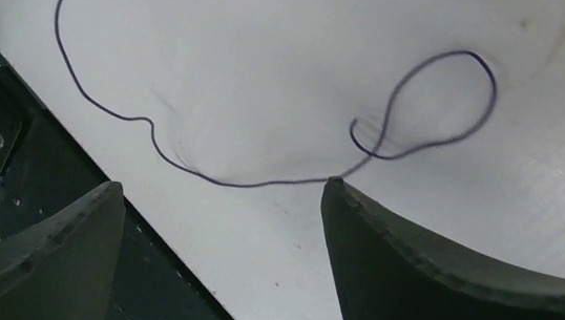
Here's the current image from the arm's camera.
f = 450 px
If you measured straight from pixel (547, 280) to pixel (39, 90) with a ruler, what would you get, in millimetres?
376 millimetres
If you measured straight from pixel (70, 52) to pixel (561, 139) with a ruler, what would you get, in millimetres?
320 millimetres
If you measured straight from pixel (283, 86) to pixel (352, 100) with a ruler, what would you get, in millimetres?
42 millimetres
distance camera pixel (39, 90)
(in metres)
0.352 metres
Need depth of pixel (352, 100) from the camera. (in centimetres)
25.3 centimetres
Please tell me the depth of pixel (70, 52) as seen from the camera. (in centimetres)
33.4 centimetres
